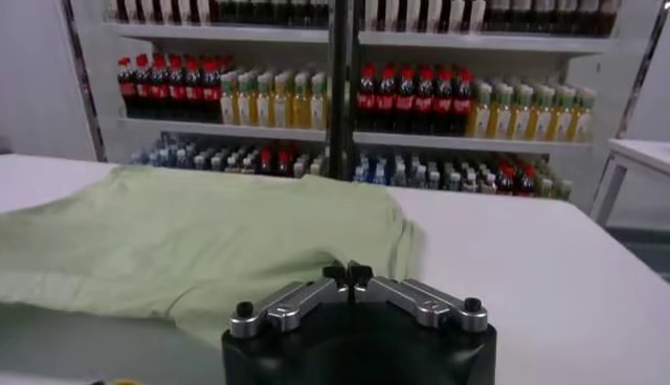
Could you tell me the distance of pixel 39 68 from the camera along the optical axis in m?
2.025

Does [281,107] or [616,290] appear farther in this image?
[281,107]

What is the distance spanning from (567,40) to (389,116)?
0.645m

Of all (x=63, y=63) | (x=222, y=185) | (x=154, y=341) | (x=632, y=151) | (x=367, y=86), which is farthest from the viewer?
(x=63, y=63)

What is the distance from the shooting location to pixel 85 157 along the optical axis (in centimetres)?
221.3

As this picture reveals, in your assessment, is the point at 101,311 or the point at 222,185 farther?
the point at 222,185

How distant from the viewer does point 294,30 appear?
123.8 cm

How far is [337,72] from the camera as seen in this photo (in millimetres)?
1178

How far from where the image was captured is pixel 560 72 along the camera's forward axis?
149.6cm

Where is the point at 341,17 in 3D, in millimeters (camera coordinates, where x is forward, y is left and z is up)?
(1116, -9, 580)

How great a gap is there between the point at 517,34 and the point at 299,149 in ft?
3.126

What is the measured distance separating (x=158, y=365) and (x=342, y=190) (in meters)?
0.399

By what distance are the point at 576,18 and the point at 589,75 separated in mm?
258

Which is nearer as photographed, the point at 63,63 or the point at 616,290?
the point at 616,290

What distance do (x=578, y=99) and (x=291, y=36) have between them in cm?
105.1

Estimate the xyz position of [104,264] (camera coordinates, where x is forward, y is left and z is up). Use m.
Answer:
(0.408, 0.278, -0.080)

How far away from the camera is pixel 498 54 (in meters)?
1.486

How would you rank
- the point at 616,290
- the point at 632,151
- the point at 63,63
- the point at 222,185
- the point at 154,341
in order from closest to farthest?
the point at 154,341 → the point at 616,290 → the point at 222,185 → the point at 632,151 → the point at 63,63

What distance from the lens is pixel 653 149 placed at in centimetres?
100.0

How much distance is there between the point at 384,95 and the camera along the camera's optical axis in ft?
4.254

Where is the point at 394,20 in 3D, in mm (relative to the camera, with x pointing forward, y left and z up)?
(1228, -196, 627)

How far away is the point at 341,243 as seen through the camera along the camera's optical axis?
46.5cm

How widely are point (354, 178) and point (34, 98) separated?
2114mm
